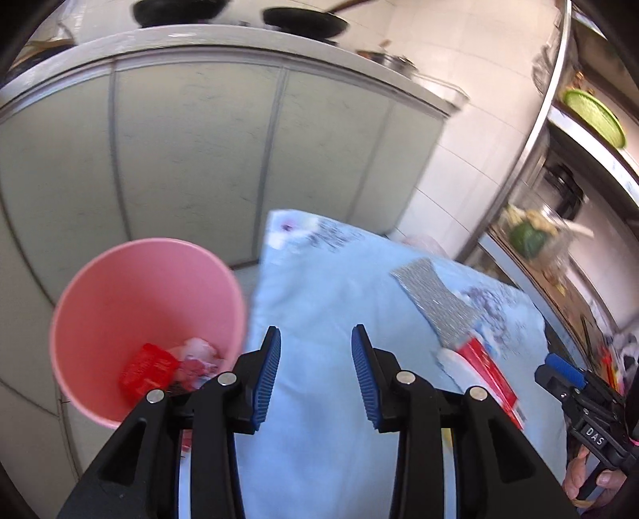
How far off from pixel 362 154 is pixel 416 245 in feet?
1.499

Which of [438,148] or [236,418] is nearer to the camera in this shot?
[236,418]

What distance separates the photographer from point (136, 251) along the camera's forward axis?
0.803 ft

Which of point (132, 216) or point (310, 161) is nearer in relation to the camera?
point (132, 216)

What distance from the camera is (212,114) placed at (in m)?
0.436

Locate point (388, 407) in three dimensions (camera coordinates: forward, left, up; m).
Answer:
(0.067, -0.022, -0.043)

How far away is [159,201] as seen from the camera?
51.3cm

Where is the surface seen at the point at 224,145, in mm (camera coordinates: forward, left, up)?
(511, 227, 306)

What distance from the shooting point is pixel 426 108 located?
727mm

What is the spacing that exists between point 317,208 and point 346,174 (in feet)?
0.517

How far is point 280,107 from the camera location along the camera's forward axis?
51.1cm

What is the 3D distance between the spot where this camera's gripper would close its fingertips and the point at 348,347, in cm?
12.0

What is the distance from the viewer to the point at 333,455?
0.518ft

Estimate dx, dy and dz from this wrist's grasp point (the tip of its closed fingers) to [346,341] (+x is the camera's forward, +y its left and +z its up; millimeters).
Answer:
(112, -29, -37)

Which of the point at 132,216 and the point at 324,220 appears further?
the point at 132,216

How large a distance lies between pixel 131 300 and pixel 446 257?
1120 millimetres

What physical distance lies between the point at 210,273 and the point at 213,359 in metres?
0.164

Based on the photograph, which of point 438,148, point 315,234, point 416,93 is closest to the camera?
point 315,234

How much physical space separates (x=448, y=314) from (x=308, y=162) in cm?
58.3

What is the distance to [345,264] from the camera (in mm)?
318

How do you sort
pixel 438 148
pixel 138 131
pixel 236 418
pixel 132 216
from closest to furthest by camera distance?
pixel 236 418 → pixel 138 131 → pixel 132 216 → pixel 438 148

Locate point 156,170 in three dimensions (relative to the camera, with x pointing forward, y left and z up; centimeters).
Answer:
(45.1, 38.0, 23.7)

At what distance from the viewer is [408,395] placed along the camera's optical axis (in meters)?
0.068

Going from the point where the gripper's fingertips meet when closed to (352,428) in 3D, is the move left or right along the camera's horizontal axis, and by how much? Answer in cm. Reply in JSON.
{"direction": "right", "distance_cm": 3.0}

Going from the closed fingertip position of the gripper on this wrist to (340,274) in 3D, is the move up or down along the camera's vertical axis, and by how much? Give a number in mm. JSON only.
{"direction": "up", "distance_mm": 30}

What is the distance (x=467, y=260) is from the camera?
0.589 meters

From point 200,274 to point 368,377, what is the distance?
0.815ft
